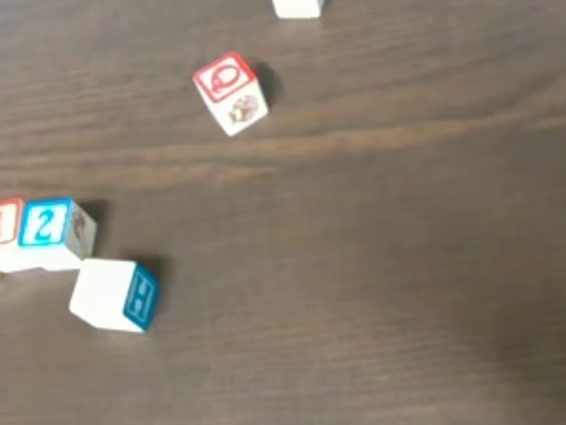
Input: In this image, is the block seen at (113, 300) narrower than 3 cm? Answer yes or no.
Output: no
